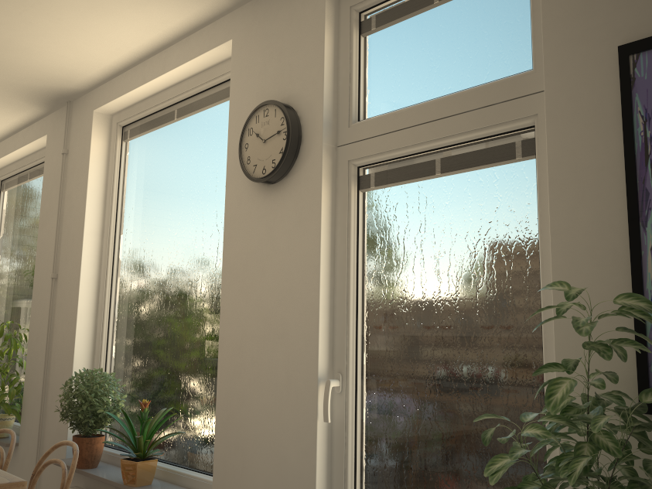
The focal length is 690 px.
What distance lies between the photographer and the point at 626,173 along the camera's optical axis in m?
1.88

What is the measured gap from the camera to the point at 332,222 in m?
2.81

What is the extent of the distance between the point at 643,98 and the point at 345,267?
1.27 metres

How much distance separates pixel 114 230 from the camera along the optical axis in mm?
4433

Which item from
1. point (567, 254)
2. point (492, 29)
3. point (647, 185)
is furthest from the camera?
point (492, 29)

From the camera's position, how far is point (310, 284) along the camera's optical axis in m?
2.77

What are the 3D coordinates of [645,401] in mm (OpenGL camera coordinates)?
(670, -328, -1474)

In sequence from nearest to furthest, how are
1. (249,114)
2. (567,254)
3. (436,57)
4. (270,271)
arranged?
(567,254) < (436,57) < (270,271) < (249,114)

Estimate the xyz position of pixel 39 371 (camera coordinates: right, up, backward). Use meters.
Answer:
(-1.95, -0.86, -4.63)

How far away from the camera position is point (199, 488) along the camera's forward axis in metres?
3.39

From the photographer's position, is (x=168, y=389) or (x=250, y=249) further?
(x=168, y=389)

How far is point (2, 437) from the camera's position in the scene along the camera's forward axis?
4902mm

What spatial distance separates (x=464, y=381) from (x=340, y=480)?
674mm

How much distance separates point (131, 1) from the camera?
3.32 meters

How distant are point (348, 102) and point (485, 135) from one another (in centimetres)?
69

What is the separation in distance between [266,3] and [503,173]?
60.9 inches

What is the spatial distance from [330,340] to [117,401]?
182 cm

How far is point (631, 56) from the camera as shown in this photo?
1.91m

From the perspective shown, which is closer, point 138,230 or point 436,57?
point 436,57

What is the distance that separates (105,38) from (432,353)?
2.56 metres

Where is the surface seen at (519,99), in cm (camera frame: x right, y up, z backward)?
(64, 48, -226)

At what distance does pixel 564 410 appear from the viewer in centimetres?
168

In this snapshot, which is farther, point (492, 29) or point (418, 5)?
point (418, 5)
